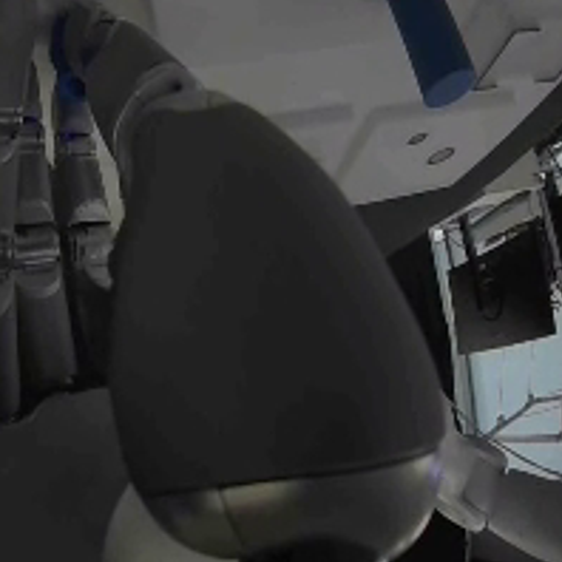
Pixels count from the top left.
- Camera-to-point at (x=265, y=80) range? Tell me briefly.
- Estimated at 16.5 centimetres.
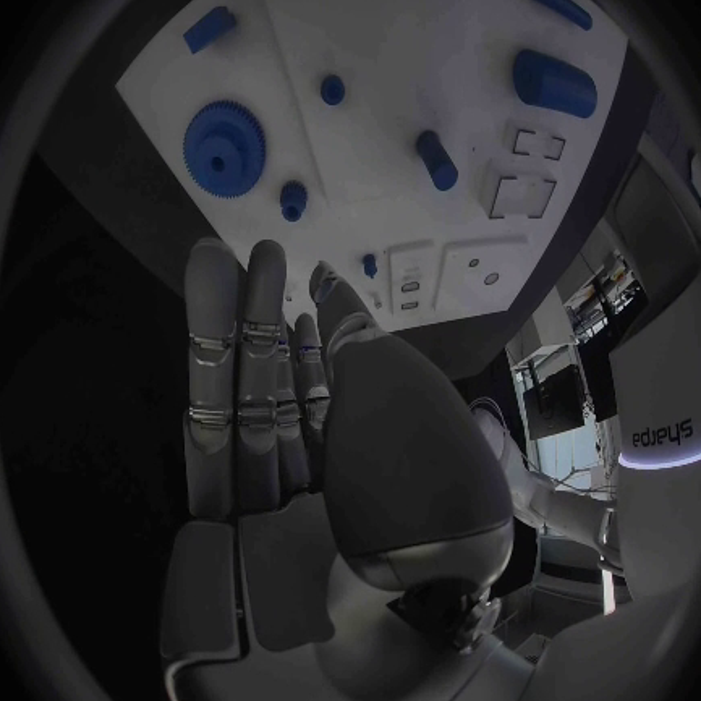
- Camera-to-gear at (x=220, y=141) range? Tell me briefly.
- Estimated at 10.1 centimetres.
